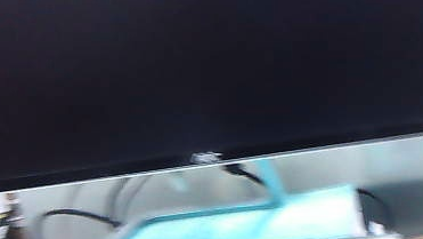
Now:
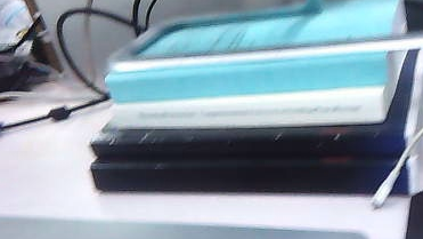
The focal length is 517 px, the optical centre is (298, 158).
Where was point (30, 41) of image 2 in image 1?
[3, 227]
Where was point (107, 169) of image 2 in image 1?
out of view
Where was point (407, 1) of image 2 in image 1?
[359, 192]
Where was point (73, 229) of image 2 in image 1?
out of view
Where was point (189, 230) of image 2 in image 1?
out of view
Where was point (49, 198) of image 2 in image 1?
out of view
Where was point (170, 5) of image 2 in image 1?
[145, 197]
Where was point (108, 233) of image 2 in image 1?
out of view
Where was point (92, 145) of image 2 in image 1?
out of view
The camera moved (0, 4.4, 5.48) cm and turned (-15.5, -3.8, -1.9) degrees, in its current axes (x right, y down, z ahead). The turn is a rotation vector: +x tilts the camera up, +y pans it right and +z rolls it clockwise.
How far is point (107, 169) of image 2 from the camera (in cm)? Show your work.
Match in image 1: out of view, so can't triangulate
Estimated depth ~ 47.0 cm
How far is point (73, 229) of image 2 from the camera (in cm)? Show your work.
Match in image 1: out of view, so can't triangulate
Estimated depth ~ 40.2 cm
